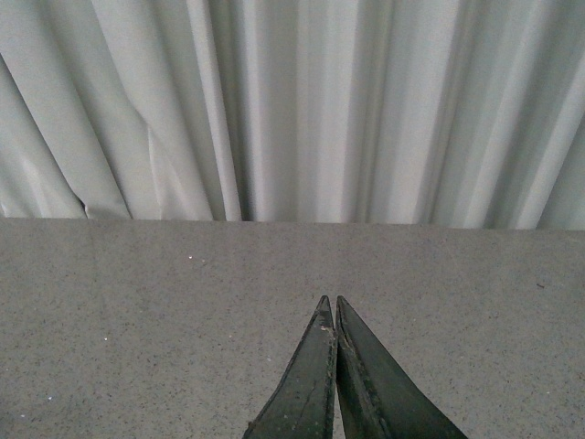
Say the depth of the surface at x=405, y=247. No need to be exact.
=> ~60 centimeters
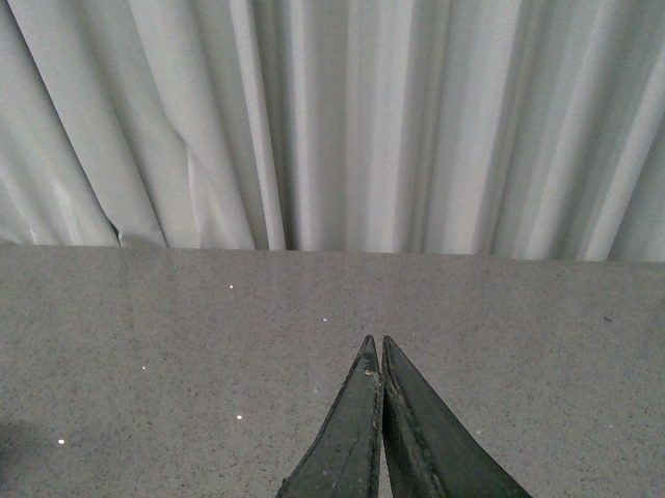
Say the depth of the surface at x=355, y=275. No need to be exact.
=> ~64 centimeters
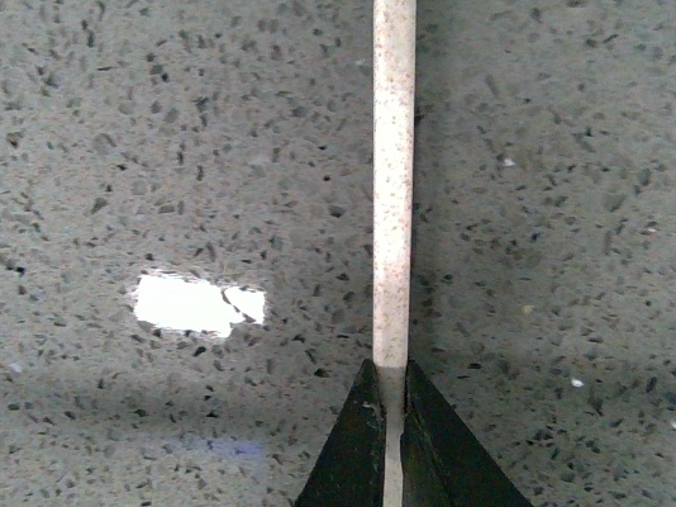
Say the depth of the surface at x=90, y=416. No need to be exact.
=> ~11 centimeters
